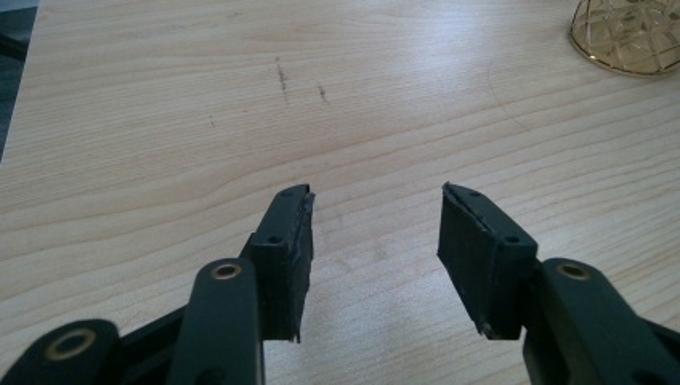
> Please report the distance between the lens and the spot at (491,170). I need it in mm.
175 millimeters
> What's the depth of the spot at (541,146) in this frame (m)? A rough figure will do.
0.18 meters
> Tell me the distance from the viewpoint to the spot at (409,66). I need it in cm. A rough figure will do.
21 centimeters
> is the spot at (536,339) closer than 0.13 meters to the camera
Yes
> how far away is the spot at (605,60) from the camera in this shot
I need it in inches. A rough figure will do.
8 inches
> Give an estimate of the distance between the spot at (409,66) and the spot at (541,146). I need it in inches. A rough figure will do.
3 inches
